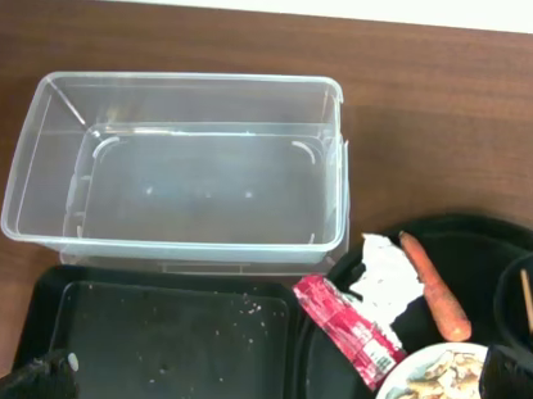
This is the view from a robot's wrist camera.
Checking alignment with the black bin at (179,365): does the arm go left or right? Left.
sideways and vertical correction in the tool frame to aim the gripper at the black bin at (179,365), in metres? 0.107 m left and 0.252 m down.
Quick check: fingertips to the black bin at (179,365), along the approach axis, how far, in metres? Roughly 0.254 m.
